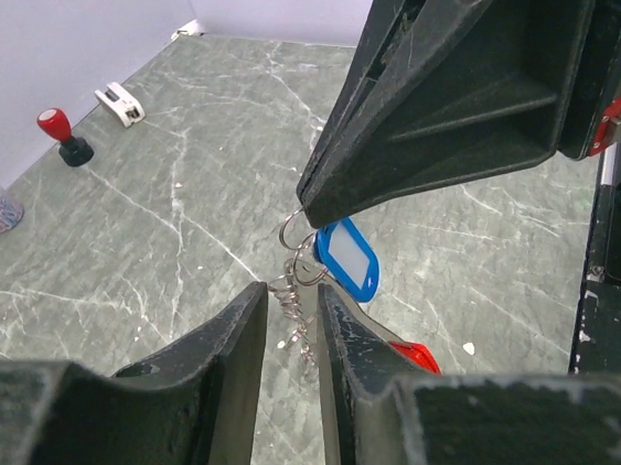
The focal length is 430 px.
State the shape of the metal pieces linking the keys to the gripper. They are thin, round rings.
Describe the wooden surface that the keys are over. It's grey and marble-patterned, not wooden.
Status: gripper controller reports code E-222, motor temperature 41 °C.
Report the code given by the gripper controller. The gripper controller reports code E-222.
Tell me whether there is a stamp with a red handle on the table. Yes, a stamp with a red handle and a black base stands on the table.
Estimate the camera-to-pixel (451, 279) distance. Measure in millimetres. 394
